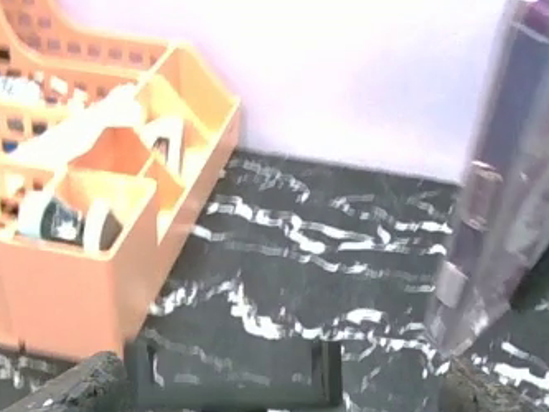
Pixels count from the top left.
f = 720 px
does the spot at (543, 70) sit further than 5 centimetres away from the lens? yes
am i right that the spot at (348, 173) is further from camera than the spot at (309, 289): yes
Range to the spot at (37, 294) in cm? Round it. 43 centimetres
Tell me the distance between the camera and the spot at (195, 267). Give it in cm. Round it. 55 centimetres
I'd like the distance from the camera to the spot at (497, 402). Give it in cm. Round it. 11 centimetres
